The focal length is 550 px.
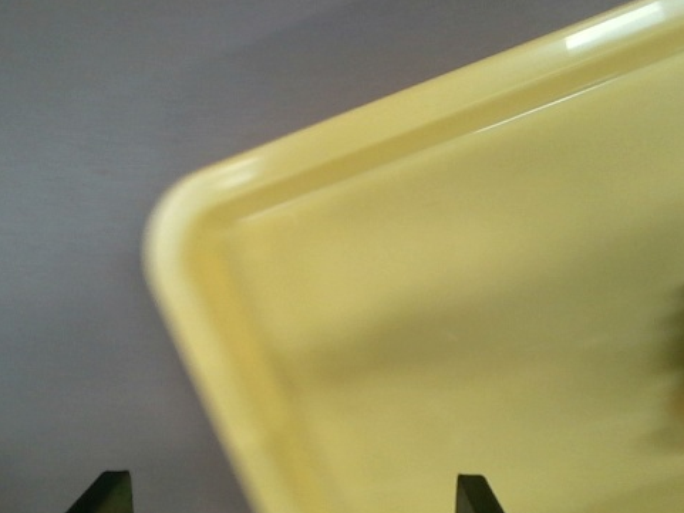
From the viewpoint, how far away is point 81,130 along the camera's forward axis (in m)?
0.238

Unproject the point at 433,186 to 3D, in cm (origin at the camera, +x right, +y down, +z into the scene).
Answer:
(4.0, -3.0, 24.2)

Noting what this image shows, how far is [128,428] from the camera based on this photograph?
0.855 ft

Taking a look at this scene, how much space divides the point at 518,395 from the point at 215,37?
0.686ft

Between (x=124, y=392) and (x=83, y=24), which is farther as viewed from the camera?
(x=124, y=392)

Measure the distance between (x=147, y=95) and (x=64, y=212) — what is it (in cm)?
6.4

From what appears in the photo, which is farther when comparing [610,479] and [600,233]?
[610,479]

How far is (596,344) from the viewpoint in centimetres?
25.4

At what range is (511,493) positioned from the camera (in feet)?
0.874

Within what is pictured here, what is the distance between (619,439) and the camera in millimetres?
262

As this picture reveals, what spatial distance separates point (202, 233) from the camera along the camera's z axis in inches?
8.71

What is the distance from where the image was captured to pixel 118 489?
13.6 cm

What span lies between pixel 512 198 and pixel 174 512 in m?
0.223

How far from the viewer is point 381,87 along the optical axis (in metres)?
0.235

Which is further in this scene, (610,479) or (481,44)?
(610,479)

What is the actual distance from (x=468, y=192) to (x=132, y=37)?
0.156 metres

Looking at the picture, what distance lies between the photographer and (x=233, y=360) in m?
0.226

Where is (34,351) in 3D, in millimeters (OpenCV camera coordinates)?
(-145, 45, 254)

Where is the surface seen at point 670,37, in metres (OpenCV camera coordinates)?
(0.128, -0.085, 0.218)

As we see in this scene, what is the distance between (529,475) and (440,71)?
194 millimetres

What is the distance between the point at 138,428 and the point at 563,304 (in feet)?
0.686
